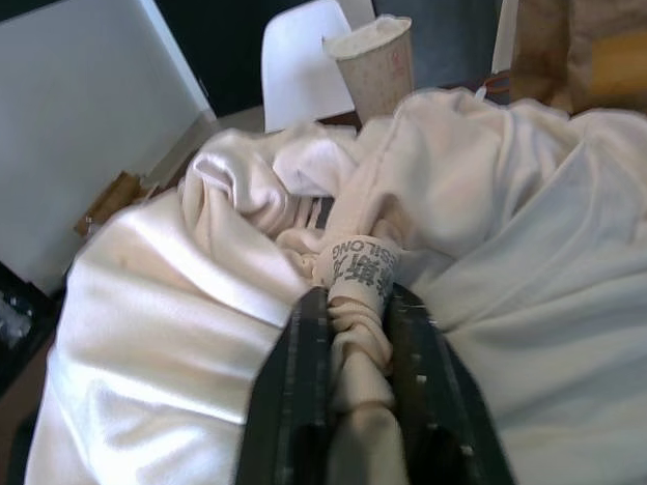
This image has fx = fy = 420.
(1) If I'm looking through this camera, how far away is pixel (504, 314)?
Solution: 10.5 cm
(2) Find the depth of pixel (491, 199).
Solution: 11.4 cm
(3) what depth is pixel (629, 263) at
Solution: 11.0 cm
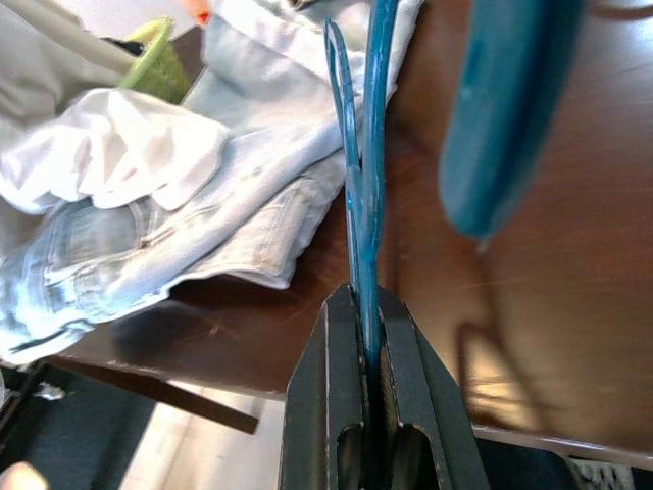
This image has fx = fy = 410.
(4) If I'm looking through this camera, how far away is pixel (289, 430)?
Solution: 6.4 cm
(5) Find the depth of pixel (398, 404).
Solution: 6.7 cm
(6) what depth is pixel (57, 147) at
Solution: 29.5 cm
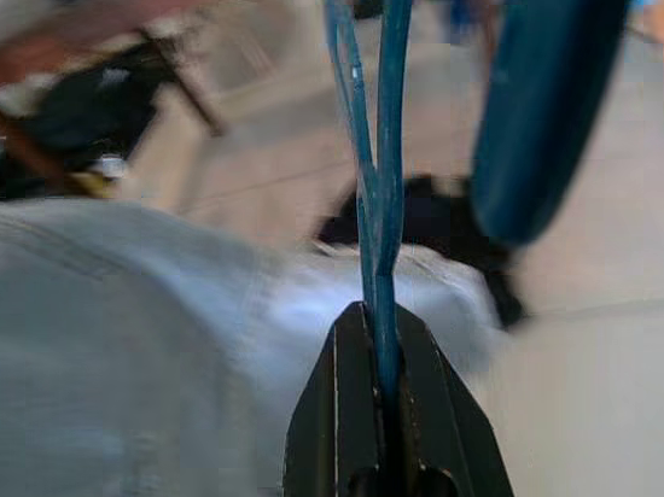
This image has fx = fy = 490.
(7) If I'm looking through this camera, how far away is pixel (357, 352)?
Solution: 8.2 cm
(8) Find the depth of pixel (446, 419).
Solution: 7.1 cm
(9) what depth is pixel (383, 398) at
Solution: 7.9 cm
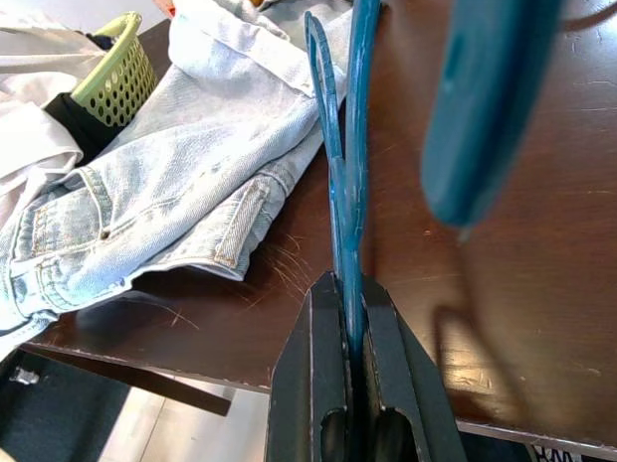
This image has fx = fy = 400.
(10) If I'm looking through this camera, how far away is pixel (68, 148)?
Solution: 33.2 cm
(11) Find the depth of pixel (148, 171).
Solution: 29.2 cm
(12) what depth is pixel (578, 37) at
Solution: 20.4 cm
